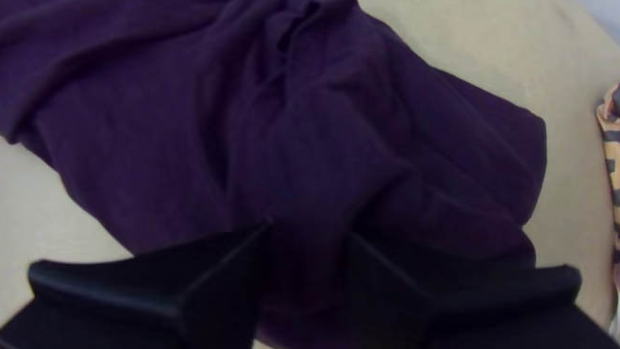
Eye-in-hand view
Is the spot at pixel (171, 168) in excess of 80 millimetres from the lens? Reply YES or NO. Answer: YES
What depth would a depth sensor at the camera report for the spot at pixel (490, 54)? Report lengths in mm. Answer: 198 millimetres
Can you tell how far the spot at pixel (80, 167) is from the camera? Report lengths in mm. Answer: 141 millimetres
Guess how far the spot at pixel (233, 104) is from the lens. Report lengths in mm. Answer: 148 millimetres
